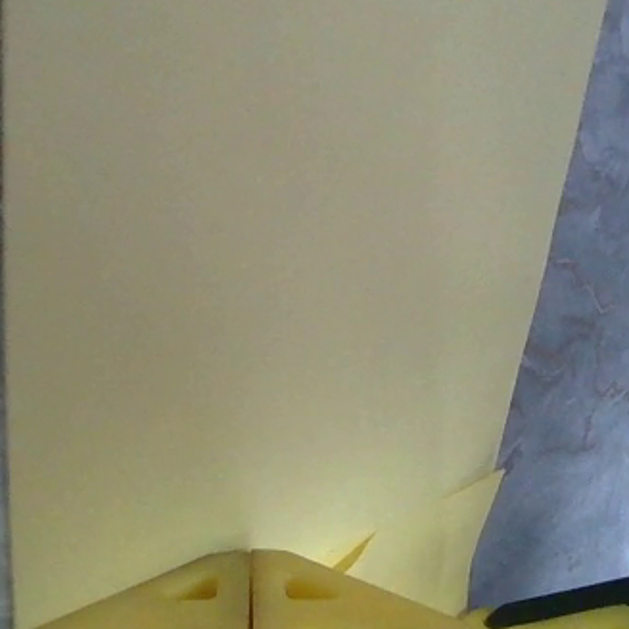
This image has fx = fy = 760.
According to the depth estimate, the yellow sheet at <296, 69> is 3 inches from the camera.
